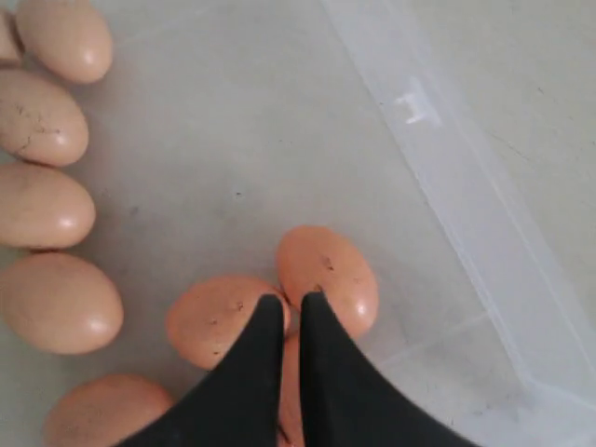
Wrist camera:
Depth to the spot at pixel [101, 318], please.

210mm

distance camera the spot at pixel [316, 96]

280mm

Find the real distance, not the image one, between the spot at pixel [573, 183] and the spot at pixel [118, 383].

269mm

